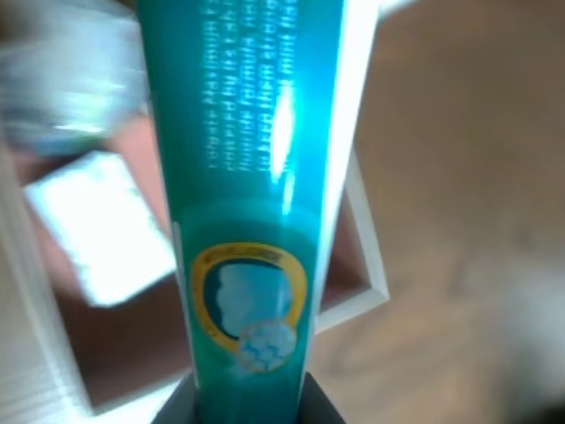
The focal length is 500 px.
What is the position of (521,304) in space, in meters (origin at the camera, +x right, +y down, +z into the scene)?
(0.232, 0.091, 0.507)

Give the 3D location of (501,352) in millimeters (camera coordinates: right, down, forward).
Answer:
(208, 135, 494)

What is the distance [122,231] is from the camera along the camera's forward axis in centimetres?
31.0

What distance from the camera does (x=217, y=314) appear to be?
0.202 ft

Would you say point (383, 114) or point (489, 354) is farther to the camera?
point (489, 354)

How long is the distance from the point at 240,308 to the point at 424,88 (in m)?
0.435

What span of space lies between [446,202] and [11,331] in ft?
1.212

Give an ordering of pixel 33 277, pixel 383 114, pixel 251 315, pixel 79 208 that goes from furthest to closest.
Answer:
pixel 383 114 > pixel 79 208 > pixel 33 277 > pixel 251 315

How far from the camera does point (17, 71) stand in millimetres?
222

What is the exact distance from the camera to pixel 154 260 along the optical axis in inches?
12.53

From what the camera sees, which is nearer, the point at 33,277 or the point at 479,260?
the point at 33,277

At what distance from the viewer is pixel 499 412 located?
493 mm

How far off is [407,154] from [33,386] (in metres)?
0.346

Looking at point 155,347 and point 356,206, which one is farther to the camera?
point 155,347

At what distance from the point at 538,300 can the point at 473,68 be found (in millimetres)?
237

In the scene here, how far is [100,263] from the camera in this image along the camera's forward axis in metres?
0.304

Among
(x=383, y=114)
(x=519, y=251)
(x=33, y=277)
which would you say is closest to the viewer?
(x=33, y=277)

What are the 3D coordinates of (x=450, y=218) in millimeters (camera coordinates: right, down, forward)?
(151, 7, 468)

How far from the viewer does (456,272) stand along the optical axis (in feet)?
1.545

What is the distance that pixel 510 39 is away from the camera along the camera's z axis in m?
0.508

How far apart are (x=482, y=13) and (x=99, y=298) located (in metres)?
0.432

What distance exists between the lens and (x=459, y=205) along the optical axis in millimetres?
474

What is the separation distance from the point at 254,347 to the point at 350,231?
0.871 feet
